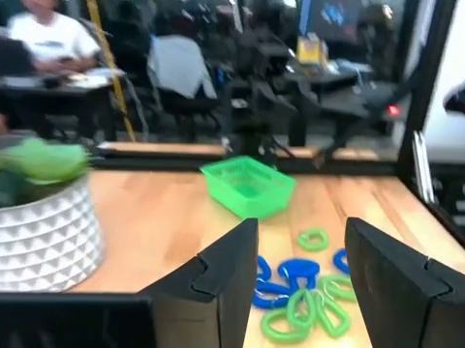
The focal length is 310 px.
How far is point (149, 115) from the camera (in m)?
3.140
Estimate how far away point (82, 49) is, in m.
2.226
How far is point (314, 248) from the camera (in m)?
0.479
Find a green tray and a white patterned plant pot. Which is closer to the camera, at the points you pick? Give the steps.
Green tray: at (248, 187), depth ≈ 64.9 cm
White patterned plant pot: at (33, 243), depth ≈ 33.7 cm
Comparison: 33.7 < 64.9
Answer: white patterned plant pot
